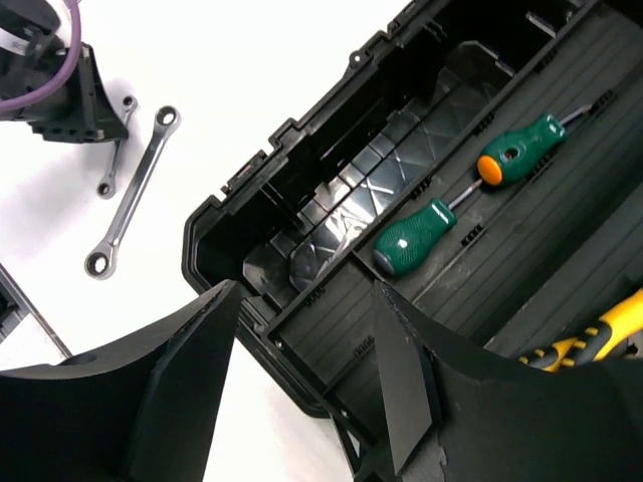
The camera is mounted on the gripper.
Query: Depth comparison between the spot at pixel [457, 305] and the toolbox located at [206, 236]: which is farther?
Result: the toolbox located at [206, 236]
